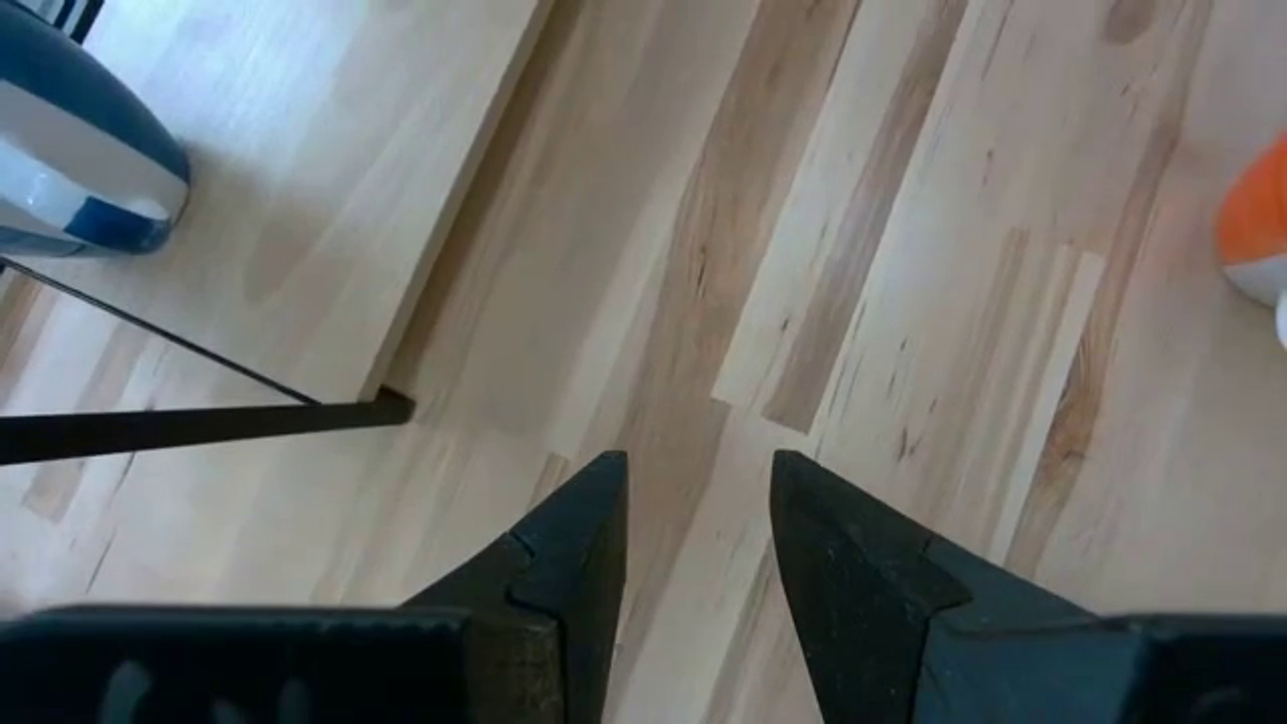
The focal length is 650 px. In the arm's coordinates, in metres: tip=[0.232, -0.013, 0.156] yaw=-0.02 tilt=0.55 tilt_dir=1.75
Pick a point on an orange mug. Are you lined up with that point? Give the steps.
Orange mug: pixel (1253, 214)
Spot straight below the gripper: (724, 489)
Offset right in the picture ~ 0.193 m
Offset up in the picture ~ 0.096 m
Picture right, in the arm's axes = (cos(yaw), sin(yaw)) = (cos(-0.02), sin(-0.02)) = (1.000, -0.020)
Picture up, in the arm's axes = (-sin(yaw), cos(yaw)) = (0.020, 1.000)
Move = offset right * picture right + offset up * picture up = 0.193 * (1.000, -0.020) + 0.096 * (0.020, 1.000) = (0.195, 0.092) m
Target = tip + move = (0.232, -0.013) + (0.195, 0.092) = (0.427, 0.079) m
Length of the move = sqrt(0.195**2 + 0.092**2) = 0.216 m
Lined up (within 0.02 m)? 0.216 >= 0.02, so no
